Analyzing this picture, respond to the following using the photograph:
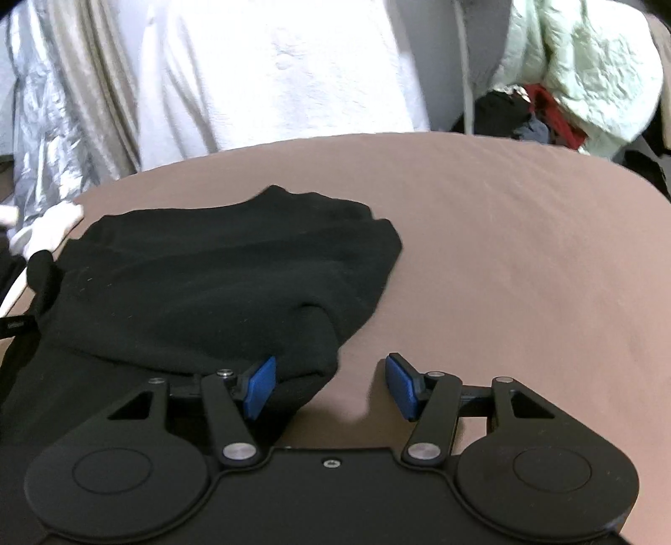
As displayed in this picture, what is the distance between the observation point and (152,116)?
0.762 m

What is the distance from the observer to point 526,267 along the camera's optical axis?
225mm

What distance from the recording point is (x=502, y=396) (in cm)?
7.5

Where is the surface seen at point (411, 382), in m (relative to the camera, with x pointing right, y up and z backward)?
(0.028, -0.031, -0.100)

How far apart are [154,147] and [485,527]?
110.7cm

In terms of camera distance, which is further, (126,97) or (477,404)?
(126,97)

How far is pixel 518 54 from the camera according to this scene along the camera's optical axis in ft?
1.552

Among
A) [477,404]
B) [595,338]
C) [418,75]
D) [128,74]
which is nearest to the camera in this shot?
[477,404]

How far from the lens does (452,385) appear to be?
0.279 ft

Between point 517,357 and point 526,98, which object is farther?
point 526,98

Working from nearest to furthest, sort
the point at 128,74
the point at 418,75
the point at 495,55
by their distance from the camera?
the point at 495,55
the point at 418,75
the point at 128,74

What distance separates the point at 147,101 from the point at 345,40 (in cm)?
64.3

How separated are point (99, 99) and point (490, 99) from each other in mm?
1430

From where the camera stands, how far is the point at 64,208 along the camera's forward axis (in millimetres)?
500

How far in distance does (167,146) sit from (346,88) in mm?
596

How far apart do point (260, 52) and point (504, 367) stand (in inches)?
30.29

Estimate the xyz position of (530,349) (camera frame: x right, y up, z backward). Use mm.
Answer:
(136, -40, -175)

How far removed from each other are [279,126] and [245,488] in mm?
753

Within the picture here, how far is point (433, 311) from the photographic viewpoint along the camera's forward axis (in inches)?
8.20

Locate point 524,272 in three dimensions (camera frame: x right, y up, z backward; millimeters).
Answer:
(162, 14, -221)

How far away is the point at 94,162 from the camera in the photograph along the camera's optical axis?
0.977 metres

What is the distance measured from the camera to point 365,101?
1.970ft

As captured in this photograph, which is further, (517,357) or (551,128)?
(551,128)
